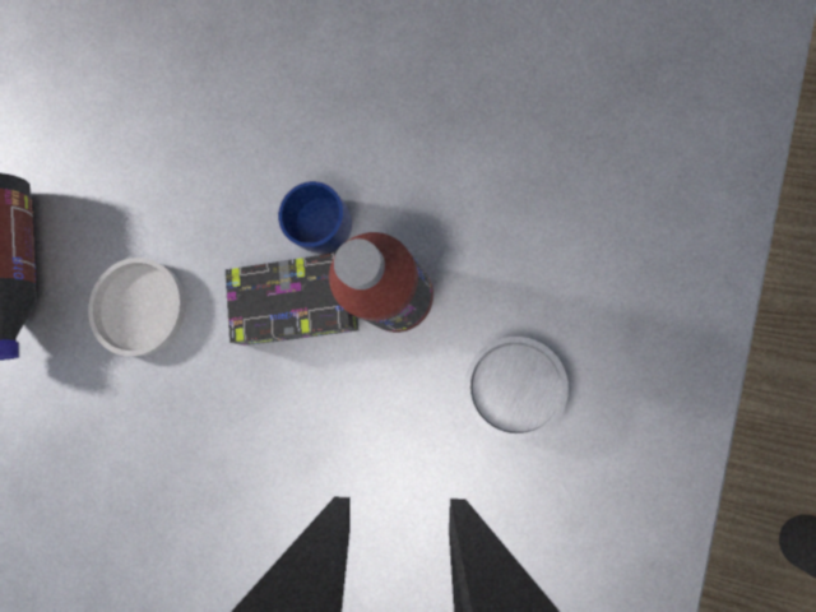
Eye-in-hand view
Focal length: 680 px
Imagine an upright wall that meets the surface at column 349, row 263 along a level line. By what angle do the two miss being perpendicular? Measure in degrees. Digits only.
0
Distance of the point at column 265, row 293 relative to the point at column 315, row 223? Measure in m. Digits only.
0.074
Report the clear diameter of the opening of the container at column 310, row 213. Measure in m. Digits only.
0.048
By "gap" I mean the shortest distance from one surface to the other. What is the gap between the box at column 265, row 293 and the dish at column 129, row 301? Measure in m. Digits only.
0.050
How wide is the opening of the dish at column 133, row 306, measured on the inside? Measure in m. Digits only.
0.076
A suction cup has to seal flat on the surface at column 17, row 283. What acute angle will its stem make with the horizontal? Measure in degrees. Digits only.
19
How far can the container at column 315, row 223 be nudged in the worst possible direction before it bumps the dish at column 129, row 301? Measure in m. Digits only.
0.108
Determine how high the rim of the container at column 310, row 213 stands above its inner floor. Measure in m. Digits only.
0.030
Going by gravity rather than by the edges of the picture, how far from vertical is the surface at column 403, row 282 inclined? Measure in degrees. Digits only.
33
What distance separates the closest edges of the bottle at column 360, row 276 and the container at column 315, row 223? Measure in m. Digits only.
0.031
